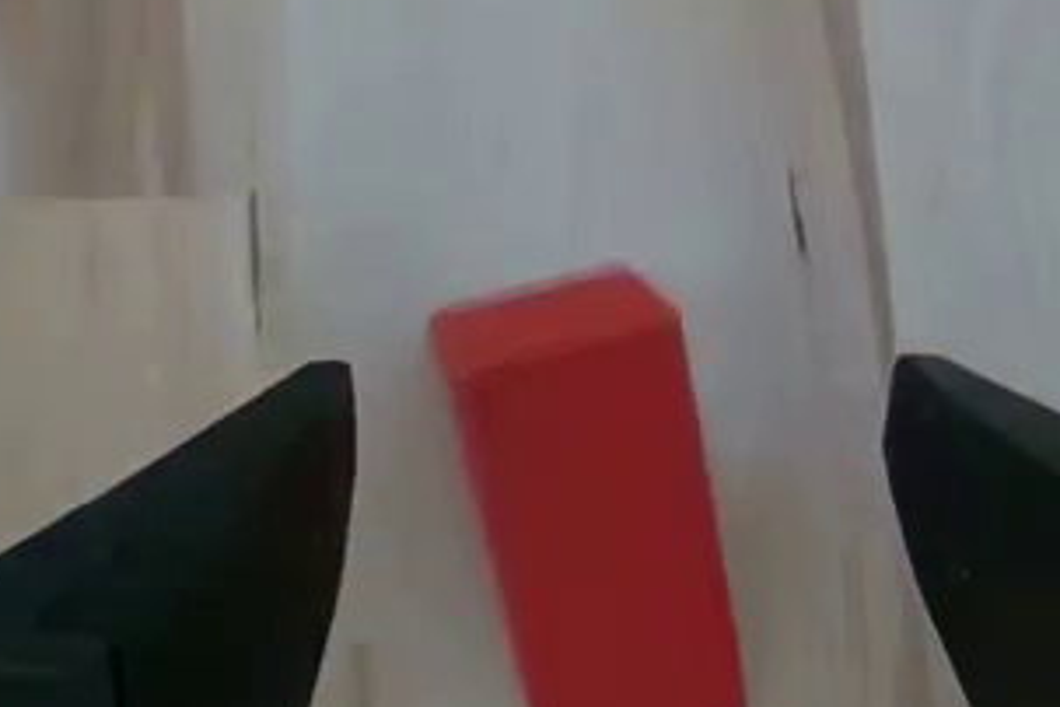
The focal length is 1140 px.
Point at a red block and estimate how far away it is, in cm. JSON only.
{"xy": [561, 351], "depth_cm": 13.4}
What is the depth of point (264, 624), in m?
0.08
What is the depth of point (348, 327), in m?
0.15
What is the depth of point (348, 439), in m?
0.10
